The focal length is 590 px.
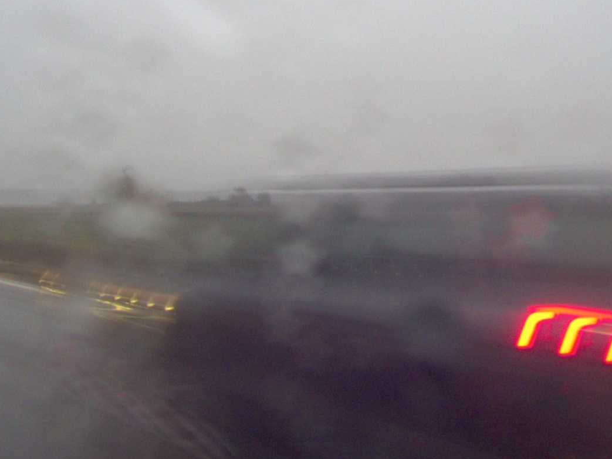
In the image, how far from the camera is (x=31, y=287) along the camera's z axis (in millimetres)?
11883

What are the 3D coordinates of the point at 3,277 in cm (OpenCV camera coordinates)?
(-662, 99, 1334)

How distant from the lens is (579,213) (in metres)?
1.95

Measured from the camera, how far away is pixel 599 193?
1.98 meters

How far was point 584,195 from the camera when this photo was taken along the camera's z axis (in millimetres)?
2367

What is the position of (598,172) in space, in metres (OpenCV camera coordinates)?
(1.06, -0.20, 2.06)

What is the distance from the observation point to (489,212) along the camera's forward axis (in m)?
2.18

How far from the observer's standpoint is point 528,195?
6.91ft

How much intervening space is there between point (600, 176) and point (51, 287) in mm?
11931

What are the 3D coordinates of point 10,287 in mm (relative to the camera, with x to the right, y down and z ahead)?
(-5524, 1033, 11380)

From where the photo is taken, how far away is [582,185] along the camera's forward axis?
2.21m

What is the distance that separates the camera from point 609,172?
2.03 m

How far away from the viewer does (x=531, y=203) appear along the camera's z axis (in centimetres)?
211
